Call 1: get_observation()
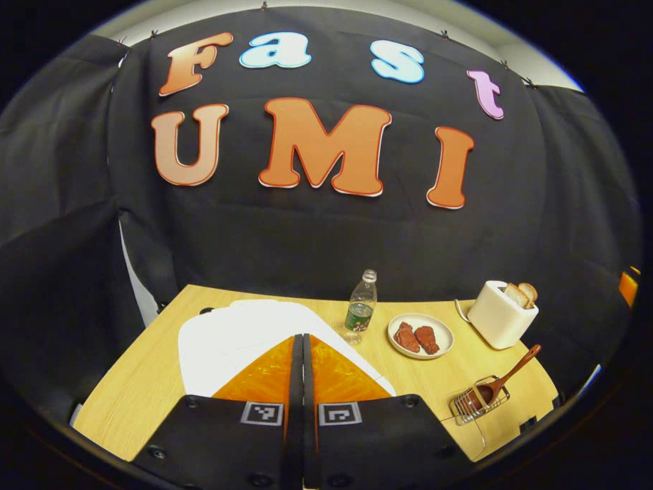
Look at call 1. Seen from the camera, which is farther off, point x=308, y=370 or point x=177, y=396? Point x=177, y=396, it's more distant.
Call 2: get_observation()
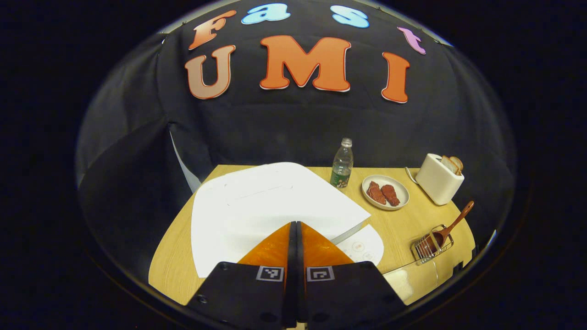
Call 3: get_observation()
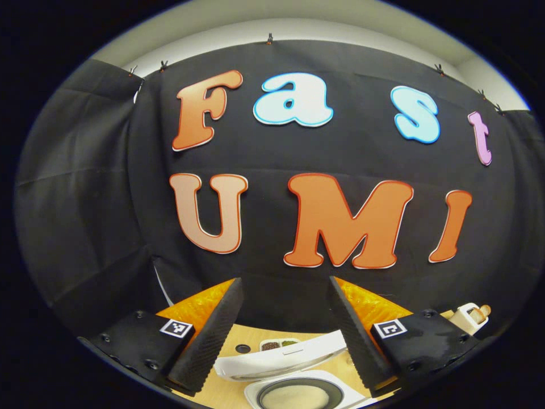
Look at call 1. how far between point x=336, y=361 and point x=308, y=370 Looks like 1.9 cm.
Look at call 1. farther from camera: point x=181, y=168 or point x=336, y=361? point x=181, y=168
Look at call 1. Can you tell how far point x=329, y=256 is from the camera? Around 71.9 cm.
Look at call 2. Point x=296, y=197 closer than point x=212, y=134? yep
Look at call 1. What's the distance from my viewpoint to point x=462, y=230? It's 69.7 cm away.
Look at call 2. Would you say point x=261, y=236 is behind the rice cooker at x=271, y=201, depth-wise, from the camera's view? nope
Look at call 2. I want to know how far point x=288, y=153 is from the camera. 68.7 cm or so.
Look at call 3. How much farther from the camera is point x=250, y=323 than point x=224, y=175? By about 11.7 cm.
